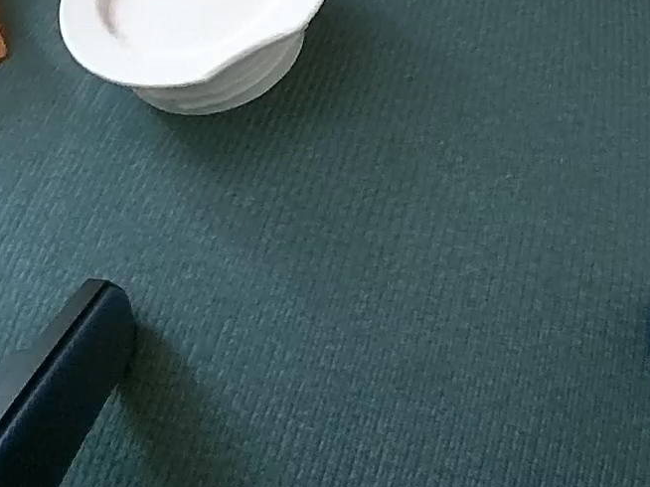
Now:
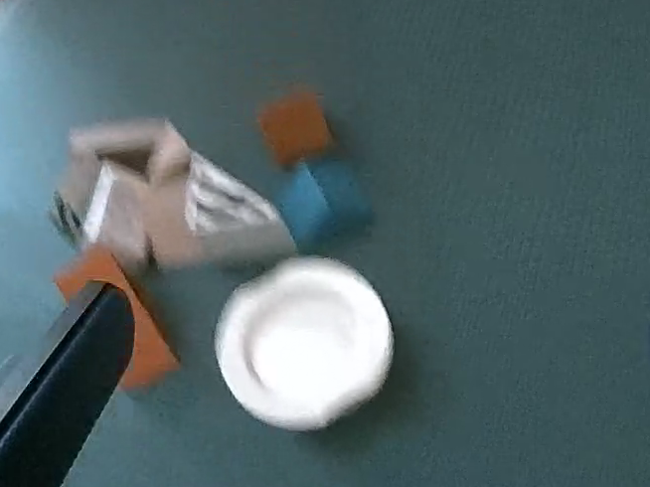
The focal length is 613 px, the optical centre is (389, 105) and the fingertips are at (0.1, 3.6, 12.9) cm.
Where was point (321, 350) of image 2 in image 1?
out of view
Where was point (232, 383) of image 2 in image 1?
[74, 41]
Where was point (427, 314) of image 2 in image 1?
out of view
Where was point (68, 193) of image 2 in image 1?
out of view
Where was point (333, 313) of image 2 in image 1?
out of view
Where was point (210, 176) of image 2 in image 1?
out of view
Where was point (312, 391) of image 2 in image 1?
[199, 48]
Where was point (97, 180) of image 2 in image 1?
out of view
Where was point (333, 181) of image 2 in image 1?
out of view
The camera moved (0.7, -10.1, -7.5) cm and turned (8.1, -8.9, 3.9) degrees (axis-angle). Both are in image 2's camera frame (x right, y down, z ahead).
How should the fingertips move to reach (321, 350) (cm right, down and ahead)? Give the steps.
Same point in image 1: out of view, so can't triangulate
Depth by eye: about 22.5 cm
Right of the camera: about -2.7 cm
Down from the camera: about 9.6 cm
Offset = (right, down, depth) - fingertips = (-2.7, 9.6, 22.5) - (0.1, 3.6, 12.9) = (-2.8, 6.0, 9.6) cm
Between the fingers? no
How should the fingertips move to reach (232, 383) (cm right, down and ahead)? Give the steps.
Same point in image 1: (74, 41)
Lens distortion: too large to triangulate
Depth by eye: about 21.4 cm
Right of the camera: about -6.1 cm
Down from the camera: about 10.7 cm
Offset = (right, down, depth) - fingertips = (-6.1, 10.7, 21.4) - (0.1, 3.6, 12.9) = (-6.2, 7.1, 8.5) cm
Between the fingers? no
